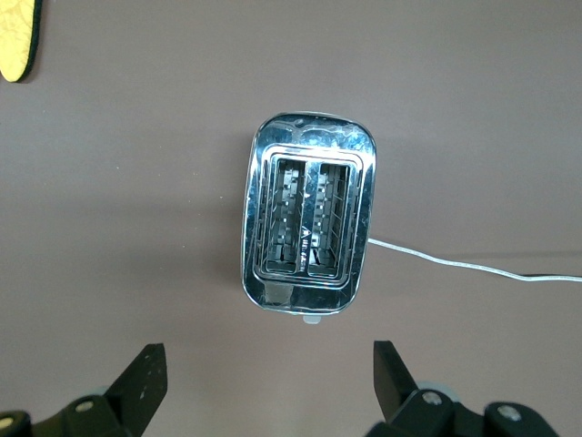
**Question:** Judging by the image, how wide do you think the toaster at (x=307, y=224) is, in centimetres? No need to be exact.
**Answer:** approx. 15 centimetres

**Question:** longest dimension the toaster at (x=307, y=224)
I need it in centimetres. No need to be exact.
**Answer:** approx. 25 centimetres

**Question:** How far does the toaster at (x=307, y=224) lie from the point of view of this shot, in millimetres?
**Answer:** approx. 429 millimetres

